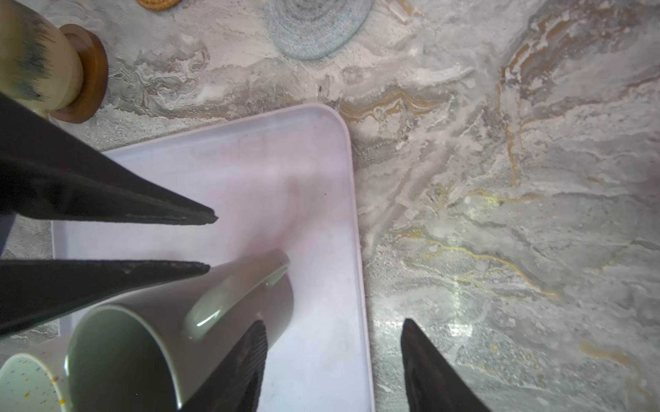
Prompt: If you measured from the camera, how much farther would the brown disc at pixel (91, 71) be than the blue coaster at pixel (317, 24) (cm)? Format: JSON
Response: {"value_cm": 7.0}

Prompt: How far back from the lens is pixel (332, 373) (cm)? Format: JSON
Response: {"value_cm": 20.0}

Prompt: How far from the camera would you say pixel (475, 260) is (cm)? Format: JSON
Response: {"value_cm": 17.2}

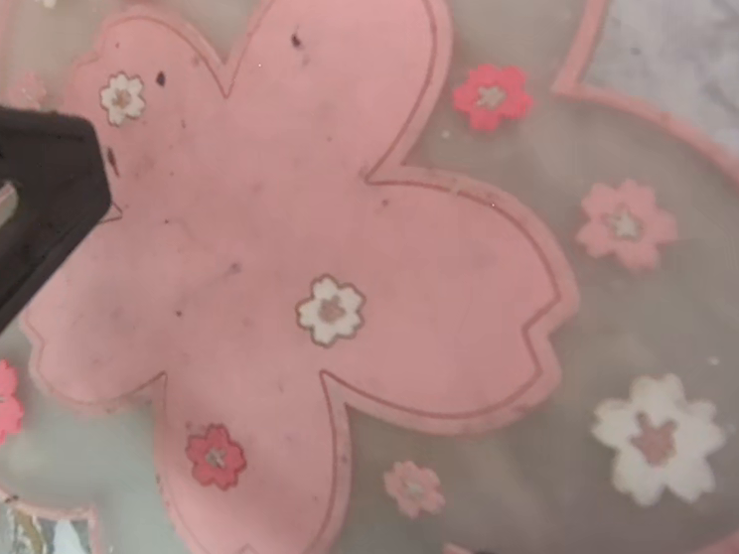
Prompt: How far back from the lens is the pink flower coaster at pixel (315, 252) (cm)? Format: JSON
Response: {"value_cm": 11.5}

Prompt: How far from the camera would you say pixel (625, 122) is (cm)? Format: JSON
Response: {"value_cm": 10.5}

